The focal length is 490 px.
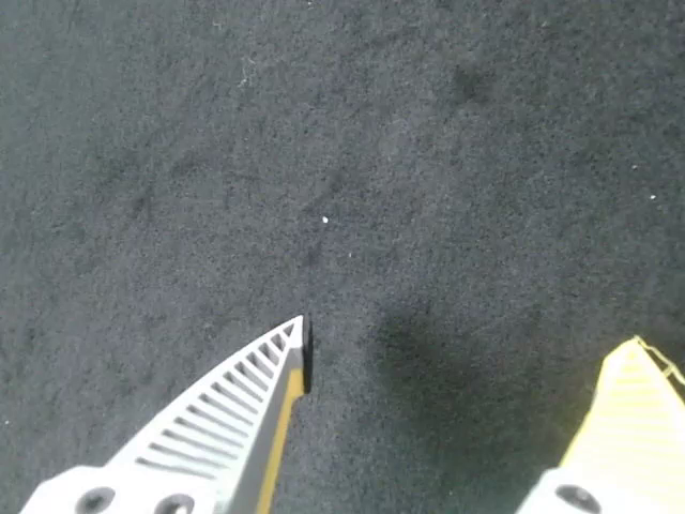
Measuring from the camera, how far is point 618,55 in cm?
14.2

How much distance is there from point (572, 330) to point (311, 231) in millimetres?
81

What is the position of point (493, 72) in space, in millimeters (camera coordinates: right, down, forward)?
(50, -55, 152)

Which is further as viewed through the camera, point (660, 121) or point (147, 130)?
point (147, 130)

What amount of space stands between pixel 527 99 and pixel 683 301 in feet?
0.230

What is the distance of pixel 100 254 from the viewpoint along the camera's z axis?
0.182 meters

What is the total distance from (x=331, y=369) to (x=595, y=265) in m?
0.081

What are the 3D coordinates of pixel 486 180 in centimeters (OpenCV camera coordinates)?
(4.7, -2.1, 14.6)

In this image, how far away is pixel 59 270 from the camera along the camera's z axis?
187 millimetres

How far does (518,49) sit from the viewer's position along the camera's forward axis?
0.151m

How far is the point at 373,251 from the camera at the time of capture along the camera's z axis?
153 mm

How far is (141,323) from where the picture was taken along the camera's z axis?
0.172 meters

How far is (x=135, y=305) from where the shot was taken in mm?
174

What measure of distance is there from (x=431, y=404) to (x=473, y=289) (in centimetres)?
3.5

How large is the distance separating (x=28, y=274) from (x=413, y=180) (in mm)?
152

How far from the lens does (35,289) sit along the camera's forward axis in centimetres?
18.8

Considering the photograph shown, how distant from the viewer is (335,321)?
152mm

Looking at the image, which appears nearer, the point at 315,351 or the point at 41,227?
the point at 315,351

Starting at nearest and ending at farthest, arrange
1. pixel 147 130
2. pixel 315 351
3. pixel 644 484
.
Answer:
pixel 644 484 → pixel 315 351 → pixel 147 130

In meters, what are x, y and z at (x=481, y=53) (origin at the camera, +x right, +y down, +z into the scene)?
(0.047, -0.062, 0.154)

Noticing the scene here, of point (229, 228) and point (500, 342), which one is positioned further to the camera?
point (229, 228)

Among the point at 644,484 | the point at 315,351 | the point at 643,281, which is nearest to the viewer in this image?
the point at 644,484

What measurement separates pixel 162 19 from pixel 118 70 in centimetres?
2.7
